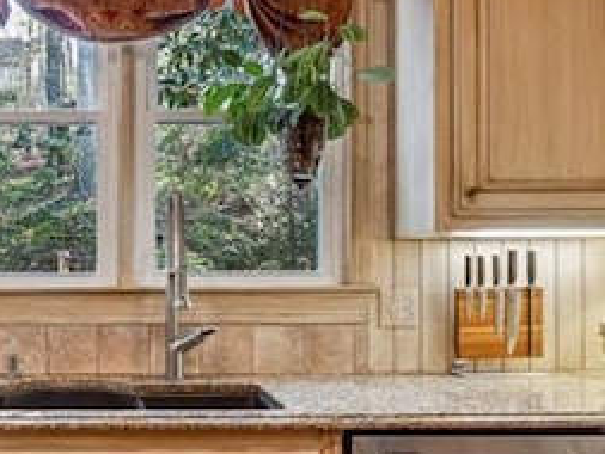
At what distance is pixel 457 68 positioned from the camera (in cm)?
267

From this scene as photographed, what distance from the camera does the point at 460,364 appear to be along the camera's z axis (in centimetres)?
294

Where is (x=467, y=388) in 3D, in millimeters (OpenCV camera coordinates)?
(439, 442, 2603)

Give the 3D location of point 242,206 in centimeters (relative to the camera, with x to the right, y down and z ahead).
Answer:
(-19, -6, 298)

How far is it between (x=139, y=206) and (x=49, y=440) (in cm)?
104

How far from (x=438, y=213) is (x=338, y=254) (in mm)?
455

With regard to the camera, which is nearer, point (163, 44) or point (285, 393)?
point (285, 393)

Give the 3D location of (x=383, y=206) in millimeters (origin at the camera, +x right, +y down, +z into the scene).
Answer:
(242, -57, 2996)

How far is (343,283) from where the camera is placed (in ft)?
9.75

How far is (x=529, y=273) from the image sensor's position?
9.76ft

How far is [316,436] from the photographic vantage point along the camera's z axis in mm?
2127

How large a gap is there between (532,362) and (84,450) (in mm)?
1535

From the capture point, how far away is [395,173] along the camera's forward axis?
9.79ft

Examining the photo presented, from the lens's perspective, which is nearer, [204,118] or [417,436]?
[417,436]

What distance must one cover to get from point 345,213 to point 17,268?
1.04 m

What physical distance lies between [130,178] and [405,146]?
834 millimetres

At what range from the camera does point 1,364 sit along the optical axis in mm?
2705

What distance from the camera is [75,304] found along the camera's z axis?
2768 mm

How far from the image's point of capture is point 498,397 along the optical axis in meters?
2.42

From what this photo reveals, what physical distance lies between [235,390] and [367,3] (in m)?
1.27
